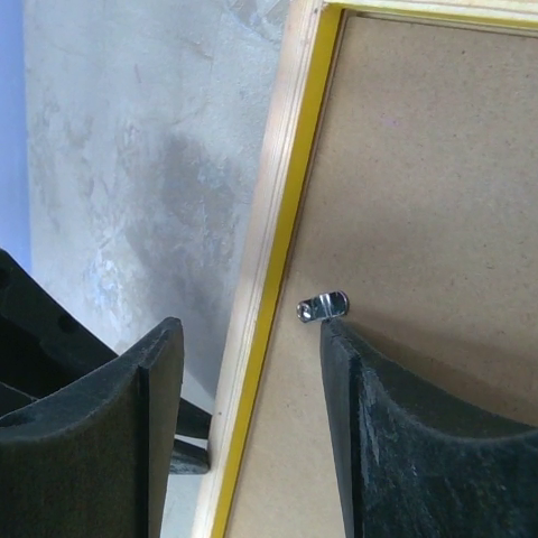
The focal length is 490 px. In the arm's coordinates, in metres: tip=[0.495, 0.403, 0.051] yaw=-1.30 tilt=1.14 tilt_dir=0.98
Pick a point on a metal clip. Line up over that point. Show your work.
Metal clip: pixel (326, 307)
Where the gripper would land: (310, 317)
Offset right in the picture ≈ 0.009 m
Offset up in the picture ≈ 0.005 m
Picture right, in the arm's axes = (cos(yaw), sin(yaw)) = (cos(-1.30), sin(-1.30)) = (0.267, -0.964)
Picture up, in the arm's axes = (-sin(yaw), cos(yaw)) = (0.964, 0.267)
Move = offset right * picture right + offset up * picture up = 0.009 * (0.267, -0.964) + 0.005 * (0.964, 0.267) = (0.007, -0.007) m
Target = tip + move = (0.495, 0.403) + (0.007, -0.007) = (0.502, 0.396) m
Length of the move = sqrt(0.007^2 + (-0.007)^2) = 0.010 m
Lined up already (within 0.02 m)? 0.010 < 0.02, so yes
